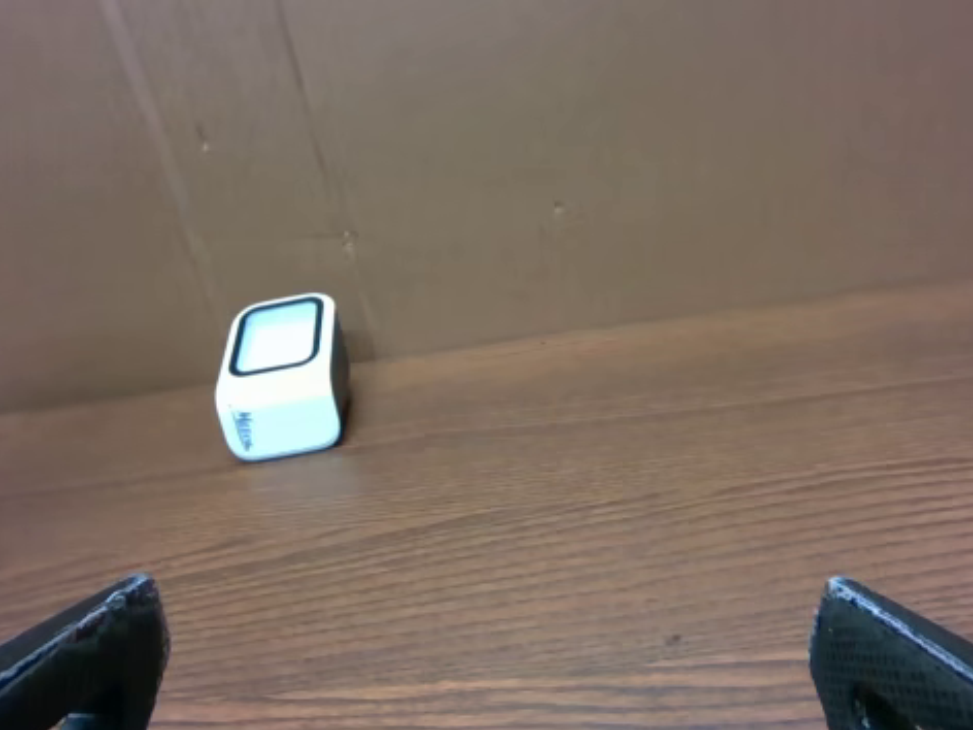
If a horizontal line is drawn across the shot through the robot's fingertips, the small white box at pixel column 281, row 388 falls above it.
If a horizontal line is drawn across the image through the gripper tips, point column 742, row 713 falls below it.
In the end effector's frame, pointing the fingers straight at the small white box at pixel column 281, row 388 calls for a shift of 6 inches left and 6 inches down.
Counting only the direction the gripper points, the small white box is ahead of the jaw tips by 15 inches.
